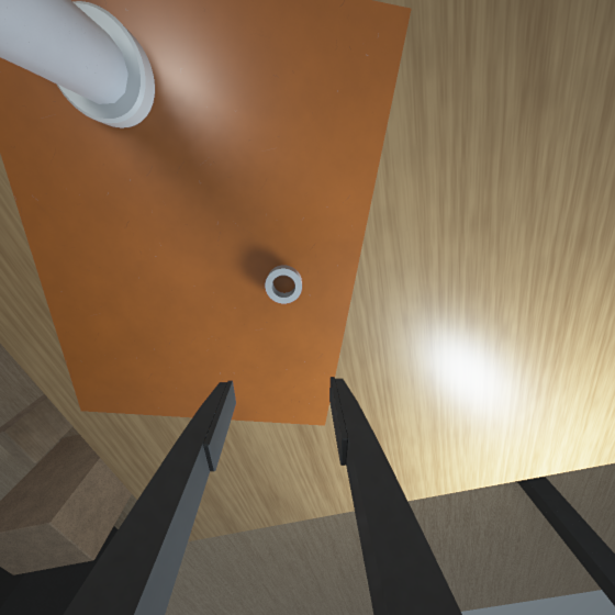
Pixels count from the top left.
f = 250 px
> How far is the fingertip position from the roll of tape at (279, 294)? Spell it out.
Two hundred twenty-one millimetres
> How far off is point (337, 303) from the hand's fingertips? Spell it out.
Two hundred forty-four millimetres
> Could you tell me the side and height adjustment to line the gripper up with point (121, 163)? Spell it out.
One hundred ninety-three millimetres to the left / one hundred thirty-five millimetres up
> please estimate depth for point (284, 297)
Spell it out.
Three hundred thirty-eight millimetres
> Along the tool's pointing axis, how far past the tip is point (121, 163)? Spell it out.
Two hundred thirty-one millimetres
